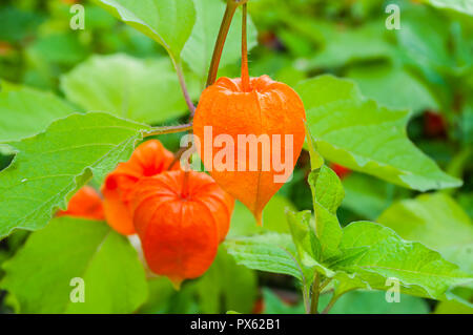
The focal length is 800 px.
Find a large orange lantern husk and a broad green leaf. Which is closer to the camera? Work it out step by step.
Large orange lantern husk: pixel (249, 121), depth ≈ 27.3 cm
Broad green leaf: pixel (366, 134), depth ≈ 35.1 cm
Comparison: 27.3 < 35.1
Closer to the camera: large orange lantern husk
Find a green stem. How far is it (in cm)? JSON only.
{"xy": [167, 129], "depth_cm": 31.1}
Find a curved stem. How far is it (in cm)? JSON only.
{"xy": [245, 53], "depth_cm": 29.0}
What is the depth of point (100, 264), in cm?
38.7
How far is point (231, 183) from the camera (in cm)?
27.7
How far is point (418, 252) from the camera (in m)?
0.293
